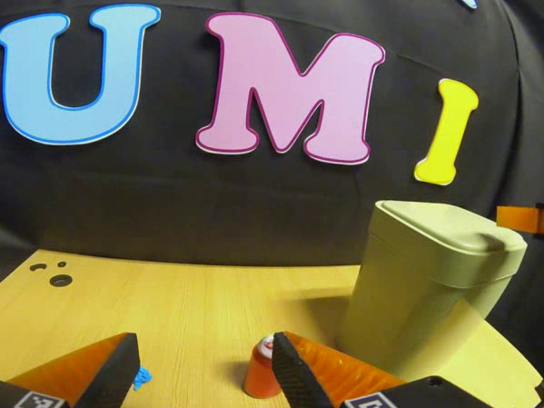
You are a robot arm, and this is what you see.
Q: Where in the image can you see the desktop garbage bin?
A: (420, 283)
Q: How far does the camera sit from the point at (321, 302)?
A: Around 611 mm
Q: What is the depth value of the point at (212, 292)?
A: Around 589 mm
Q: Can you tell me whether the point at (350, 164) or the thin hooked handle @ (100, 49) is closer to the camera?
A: Not in view
